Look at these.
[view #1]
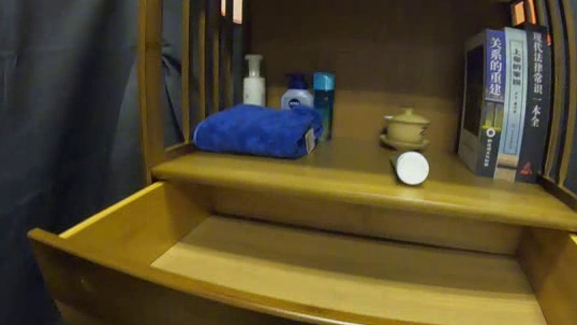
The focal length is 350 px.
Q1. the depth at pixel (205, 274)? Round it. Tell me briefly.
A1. Its depth is about 0.38 meters.

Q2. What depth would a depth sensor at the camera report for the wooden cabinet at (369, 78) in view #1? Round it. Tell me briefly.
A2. I'd say 0.67 meters.

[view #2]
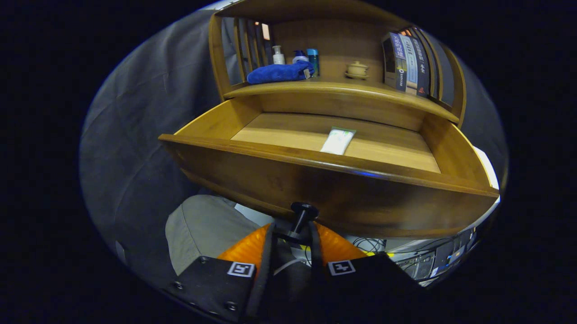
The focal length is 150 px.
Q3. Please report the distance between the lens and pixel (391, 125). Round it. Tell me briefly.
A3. Roughly 0.31 meters from the viewpoint.

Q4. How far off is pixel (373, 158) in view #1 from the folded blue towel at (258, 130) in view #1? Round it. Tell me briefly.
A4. Somewhere around 0.18 meters.

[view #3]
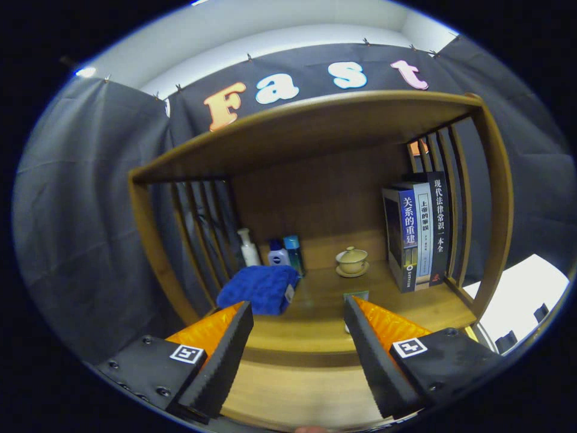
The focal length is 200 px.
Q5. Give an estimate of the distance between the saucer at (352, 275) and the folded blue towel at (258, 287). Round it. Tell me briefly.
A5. Straight line: 0.24 meters.

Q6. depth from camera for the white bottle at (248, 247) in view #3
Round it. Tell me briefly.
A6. The white bottle at (248, 247) in view #3 sits about 0.57 meters away.

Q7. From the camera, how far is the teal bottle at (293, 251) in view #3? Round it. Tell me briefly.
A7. Close to 0.54 meters.

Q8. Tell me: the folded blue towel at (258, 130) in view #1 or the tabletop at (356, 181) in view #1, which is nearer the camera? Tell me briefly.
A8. It looks like the tabletop is nearer.

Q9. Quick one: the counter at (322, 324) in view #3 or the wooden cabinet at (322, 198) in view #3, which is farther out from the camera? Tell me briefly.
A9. That would be the wooden cabinet.

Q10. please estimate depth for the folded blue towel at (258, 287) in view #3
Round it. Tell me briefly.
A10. 0.42 meters, roughly.

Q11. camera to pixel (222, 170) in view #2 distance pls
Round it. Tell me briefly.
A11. Approximately 0.14 meters.

